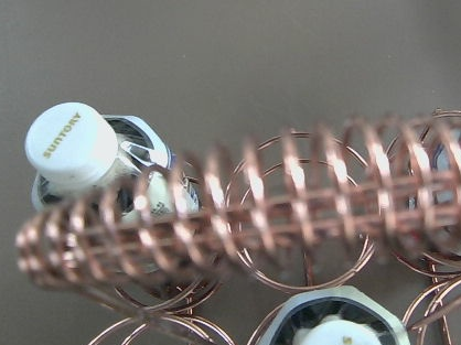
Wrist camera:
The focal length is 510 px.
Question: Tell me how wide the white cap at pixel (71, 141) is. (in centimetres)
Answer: 3.0 centimetres

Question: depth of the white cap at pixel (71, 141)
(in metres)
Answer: 0.192 metres

